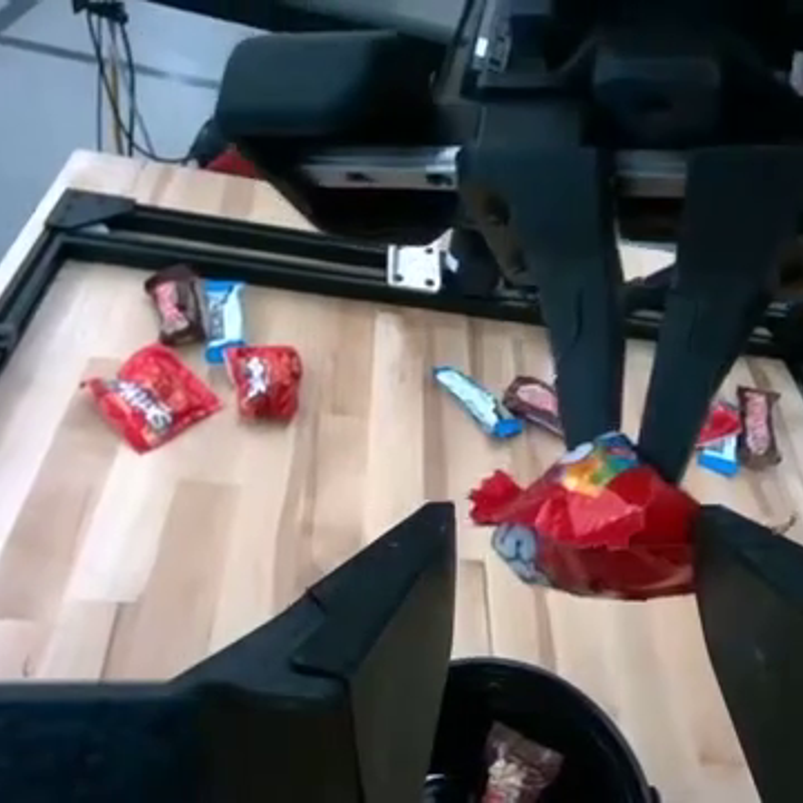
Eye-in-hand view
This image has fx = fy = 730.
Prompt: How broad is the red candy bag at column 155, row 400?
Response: 2.7 inches

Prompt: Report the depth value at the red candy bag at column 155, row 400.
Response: 21.1 inches

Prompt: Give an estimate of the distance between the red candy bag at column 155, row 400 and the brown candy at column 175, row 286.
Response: 5.0 inches

